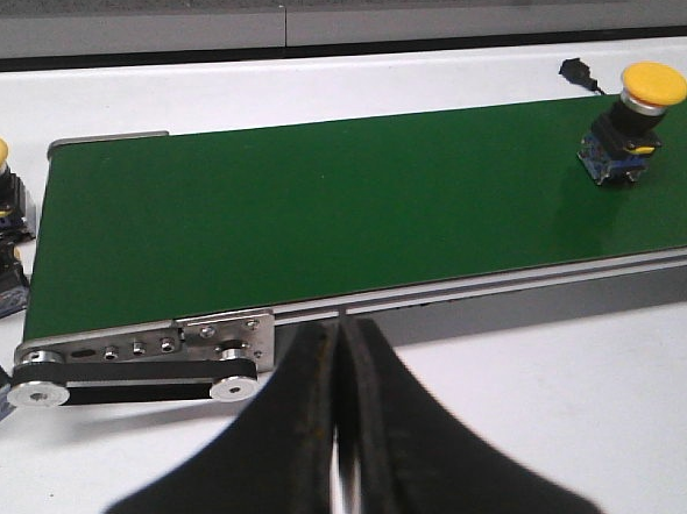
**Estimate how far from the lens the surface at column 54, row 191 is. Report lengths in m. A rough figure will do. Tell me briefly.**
Looks like 0.35 m.

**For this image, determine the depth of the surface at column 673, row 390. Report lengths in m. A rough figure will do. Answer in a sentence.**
The camera is 0.38 m from the surface at column 673, row 390.

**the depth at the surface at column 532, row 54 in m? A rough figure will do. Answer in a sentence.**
It's about 0.61 m away.

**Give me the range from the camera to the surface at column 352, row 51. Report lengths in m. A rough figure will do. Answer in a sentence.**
It's roughly 0.59 m from the lens.

